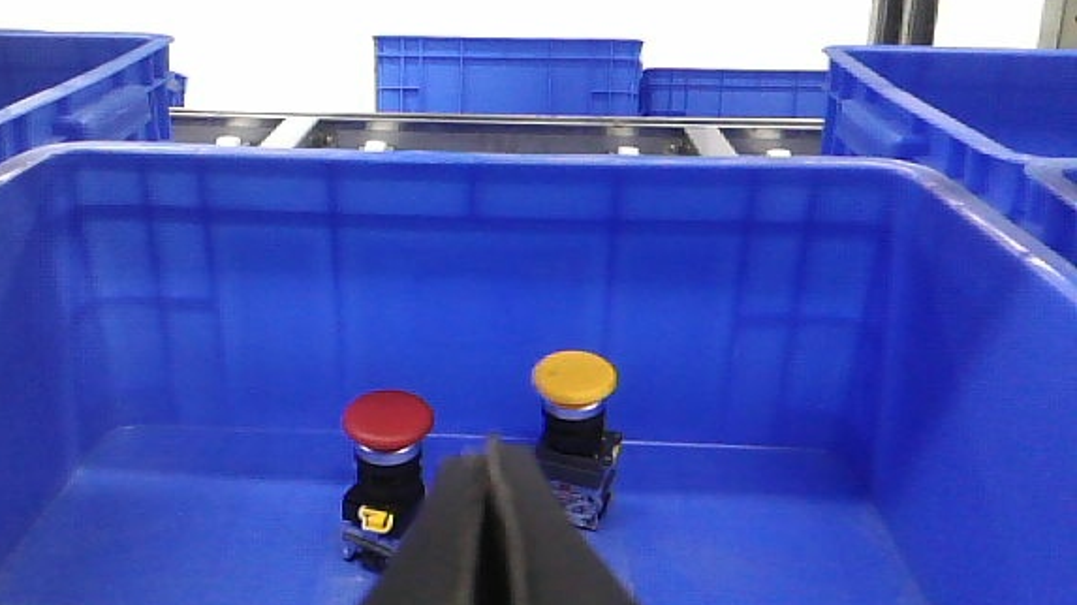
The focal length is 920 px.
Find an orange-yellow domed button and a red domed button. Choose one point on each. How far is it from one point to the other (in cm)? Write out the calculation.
Orange-yellow domed button: at (574, 380), depth ~ 41.6 cm
Red domed button: at (386, 419), depth ~ 39.4 cm
Gap in the image plane ~ 8.4 cm
Depth gap = 41.6 - 39.4 = 2.2 cm
Straight-line distance = sqrt(gap in the image plane**2 + depth gap**2) = sqrt(8.4**2 + 2.2**2) = 8.7 cm
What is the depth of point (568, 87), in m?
1.513
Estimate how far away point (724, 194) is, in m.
0.447
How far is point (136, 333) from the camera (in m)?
0.493
